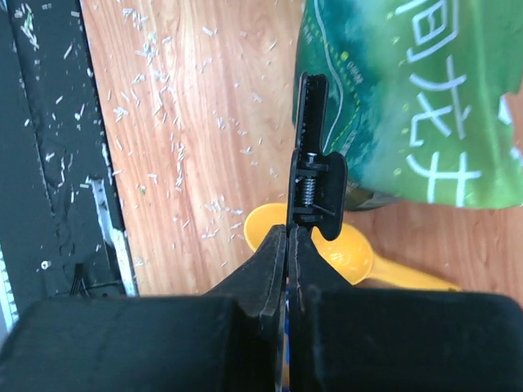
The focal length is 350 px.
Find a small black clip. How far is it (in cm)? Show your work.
Pixel: (317, 169)
Edges: (313, 226), (328, 81)
Size in the image = √((328 - 313)² + (226 - 81)²) = 146 px
True size ≈ 6.1 cm
Depth = focal length · true size / size in the image = 350 · 6.1 / 146 = 14.6 cm
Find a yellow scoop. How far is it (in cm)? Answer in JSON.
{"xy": [349, 253], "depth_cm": 33.2}
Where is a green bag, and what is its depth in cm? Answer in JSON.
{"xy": [421, 60], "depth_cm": 19.9}
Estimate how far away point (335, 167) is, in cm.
14.5
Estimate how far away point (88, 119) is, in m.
0.339
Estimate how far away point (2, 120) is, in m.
0.330
